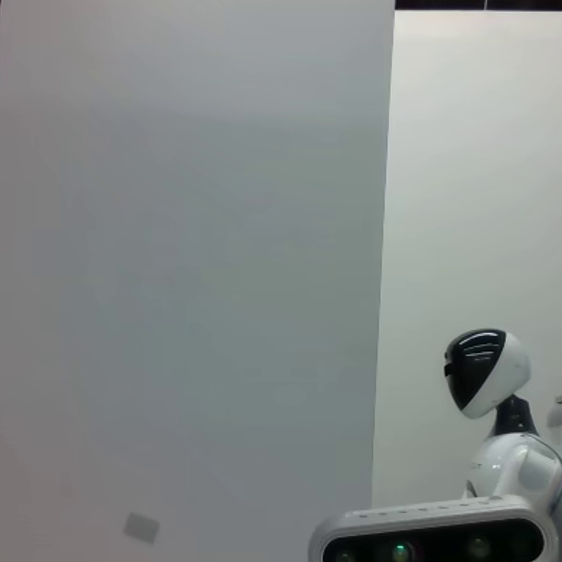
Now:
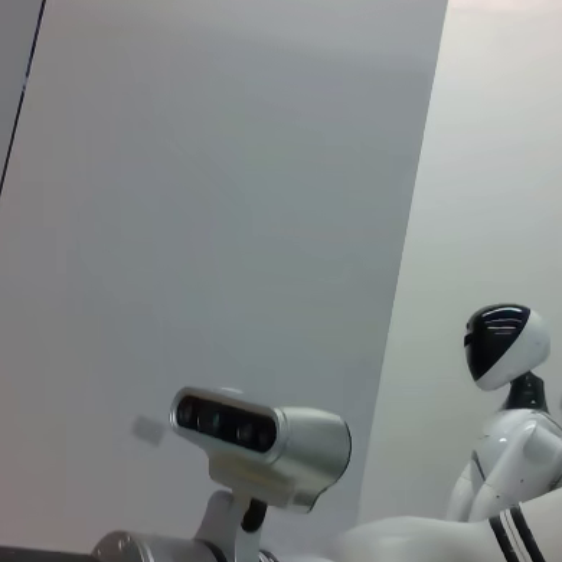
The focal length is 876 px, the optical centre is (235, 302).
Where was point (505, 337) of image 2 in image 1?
[484, 363]
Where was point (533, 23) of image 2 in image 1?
[471, 48]
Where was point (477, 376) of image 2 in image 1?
[462, 405]
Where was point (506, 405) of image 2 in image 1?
[494, 431]
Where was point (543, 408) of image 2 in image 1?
[532, 430]
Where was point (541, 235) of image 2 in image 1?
[505, 254]
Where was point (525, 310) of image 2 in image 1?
[501, 334]
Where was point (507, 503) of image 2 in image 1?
hidden
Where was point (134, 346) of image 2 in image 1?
[117, 439]
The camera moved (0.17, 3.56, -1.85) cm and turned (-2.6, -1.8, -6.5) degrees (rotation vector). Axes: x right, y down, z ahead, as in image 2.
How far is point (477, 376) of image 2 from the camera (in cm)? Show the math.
Match in image 1: (462, 405)
Lens distortion: small
Corrected for the turn = (462, 405) rotated by (2.6, 1.8, 6.5) degrees = (479, 392)
Disparity in y = 392 - 376 = 16 px
Pixels from centre = 392 - 302 = 90 px
Depth = (focal length * move down - pixels from centre * move ahead) / disparity = (876 * 3.56 - 90 * (-1.85)) / 16 = (3118.56 - (-166.5)) / 16 = 3285.06 / 16 = 205.3 cm
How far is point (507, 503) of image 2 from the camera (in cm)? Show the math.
Match in image 1: hidden, so can't triangulate
Depth by eye: about 185.3 cm
